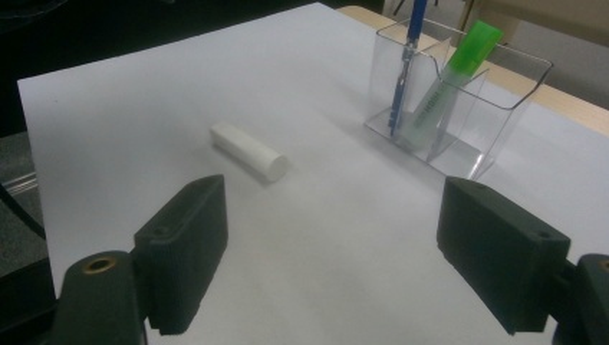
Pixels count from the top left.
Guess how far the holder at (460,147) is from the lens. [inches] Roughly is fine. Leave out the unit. 10
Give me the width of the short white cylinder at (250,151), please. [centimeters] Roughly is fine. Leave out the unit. 2
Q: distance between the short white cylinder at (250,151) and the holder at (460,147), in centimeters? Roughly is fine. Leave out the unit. 18
